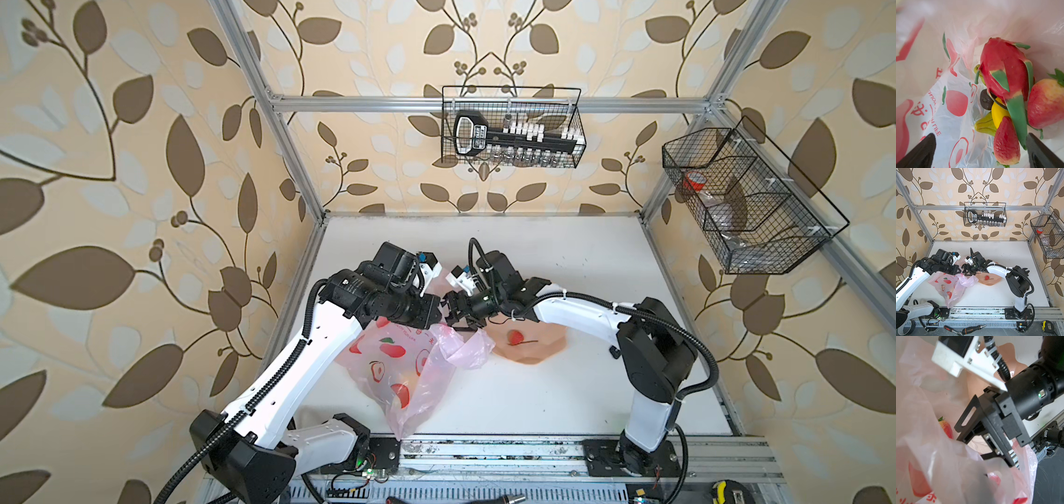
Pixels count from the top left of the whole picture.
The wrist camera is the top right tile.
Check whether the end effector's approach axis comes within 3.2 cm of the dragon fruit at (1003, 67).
no
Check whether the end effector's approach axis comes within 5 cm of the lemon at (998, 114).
no
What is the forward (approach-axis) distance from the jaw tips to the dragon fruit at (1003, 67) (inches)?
3.7 in
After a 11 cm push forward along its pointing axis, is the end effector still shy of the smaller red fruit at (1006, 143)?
no
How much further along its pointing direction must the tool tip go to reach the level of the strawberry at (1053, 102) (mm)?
39 mm
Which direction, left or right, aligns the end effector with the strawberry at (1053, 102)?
right
